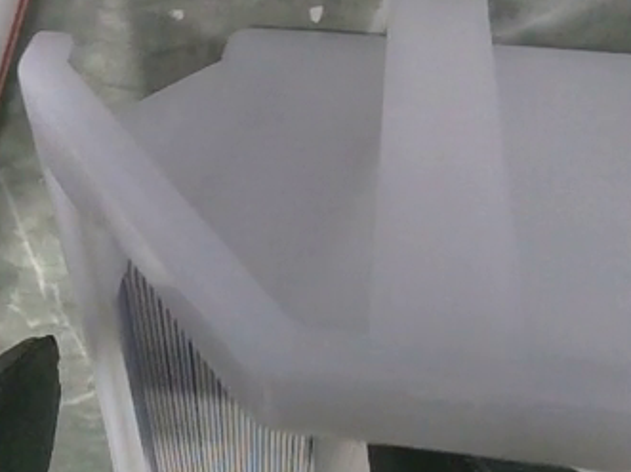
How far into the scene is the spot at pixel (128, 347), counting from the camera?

around 108 mm

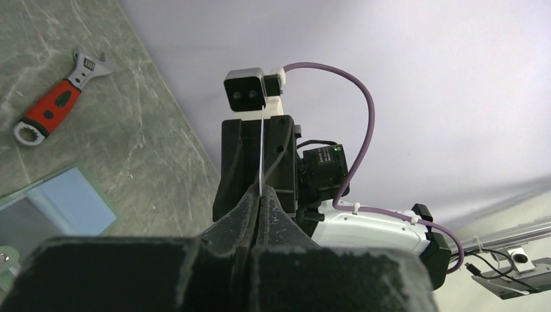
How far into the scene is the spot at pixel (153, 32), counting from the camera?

around 707 mm

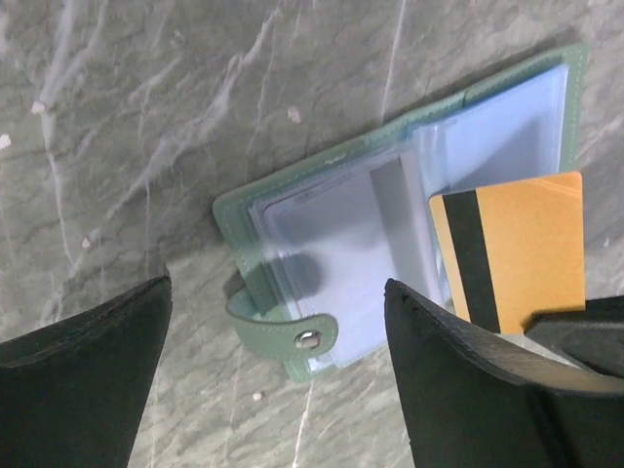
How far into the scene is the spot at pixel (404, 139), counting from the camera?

around 156 mm

